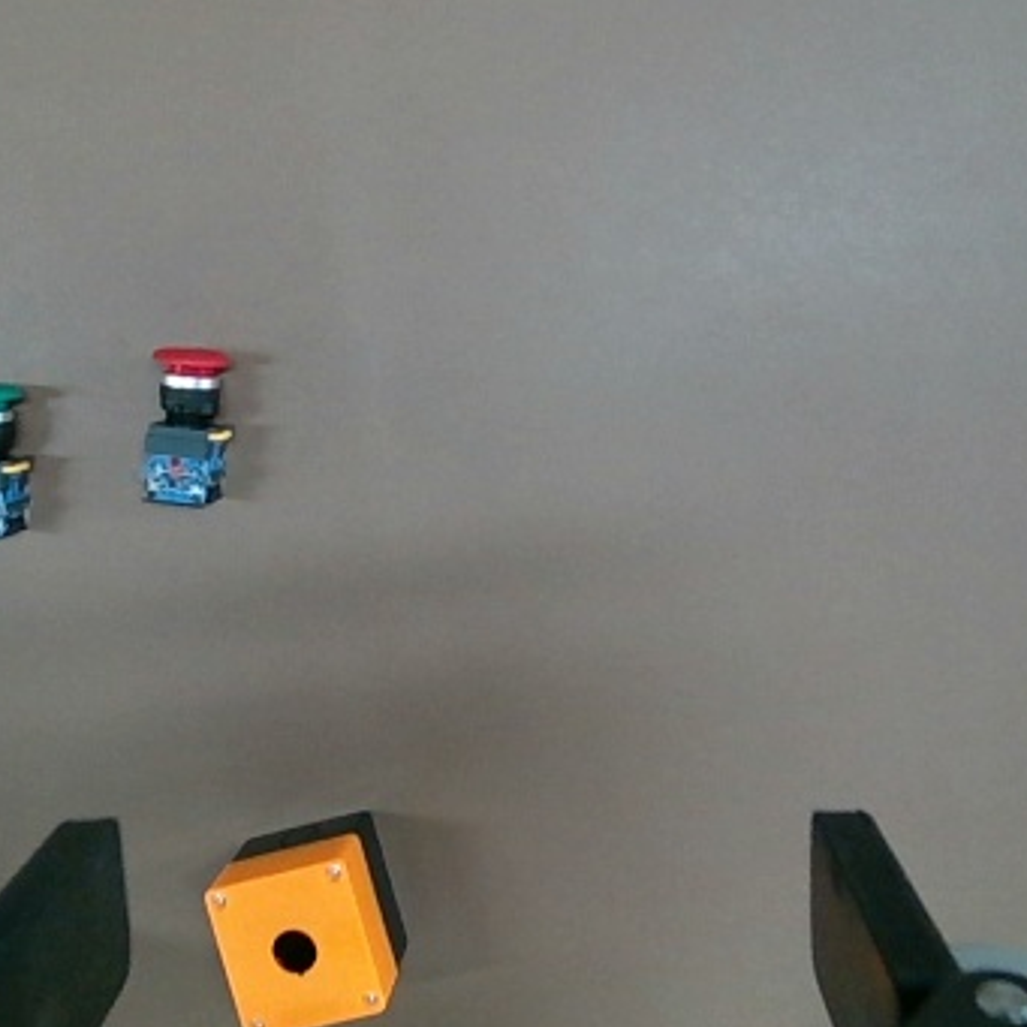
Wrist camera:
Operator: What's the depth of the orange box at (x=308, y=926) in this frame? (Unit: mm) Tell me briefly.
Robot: Looking through the camera, the orange box at (x=308, y=926) is about 555 millimetres away.
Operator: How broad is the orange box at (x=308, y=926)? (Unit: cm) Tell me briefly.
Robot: To fit around the orange box at (x=308, y=926), the fingers should spread 8.9 centimetres.
